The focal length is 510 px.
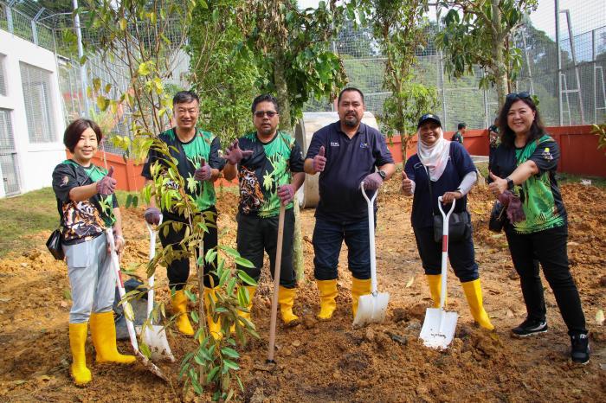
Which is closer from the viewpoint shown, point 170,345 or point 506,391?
point 506,391

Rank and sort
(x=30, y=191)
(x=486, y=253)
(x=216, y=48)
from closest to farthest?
(x=486, y=253) → (x=216, y=48) → (x=30, y=191)

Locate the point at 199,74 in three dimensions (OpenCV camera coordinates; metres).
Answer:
(-1.72, -2.11, 8.51)

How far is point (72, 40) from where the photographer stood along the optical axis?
362cm

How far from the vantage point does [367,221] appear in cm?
397

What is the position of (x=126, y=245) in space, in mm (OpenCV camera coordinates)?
(-2457, 610, 7148)

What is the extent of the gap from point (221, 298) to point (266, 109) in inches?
62.4

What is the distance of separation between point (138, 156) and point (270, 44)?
2.45 meters

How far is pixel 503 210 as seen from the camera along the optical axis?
3.51 metres

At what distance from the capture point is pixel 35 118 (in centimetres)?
1419

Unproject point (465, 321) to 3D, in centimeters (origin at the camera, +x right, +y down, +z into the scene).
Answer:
(132, 97, 416)

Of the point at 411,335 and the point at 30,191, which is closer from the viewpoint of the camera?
the point at 411,335

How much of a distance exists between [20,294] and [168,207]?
140 inches

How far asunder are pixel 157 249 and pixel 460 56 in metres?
5.65

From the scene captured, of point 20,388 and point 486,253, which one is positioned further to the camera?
point 486,253

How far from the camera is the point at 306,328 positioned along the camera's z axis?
4.02 m

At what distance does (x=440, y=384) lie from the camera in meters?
3.06

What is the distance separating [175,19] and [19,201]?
7717mm

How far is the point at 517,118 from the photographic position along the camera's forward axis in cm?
334

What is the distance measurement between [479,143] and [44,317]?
16.4 m

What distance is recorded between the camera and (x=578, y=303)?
3.35 meters

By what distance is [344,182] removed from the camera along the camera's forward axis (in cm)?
383

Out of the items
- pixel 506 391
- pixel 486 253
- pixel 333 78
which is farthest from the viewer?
pixel 486 253
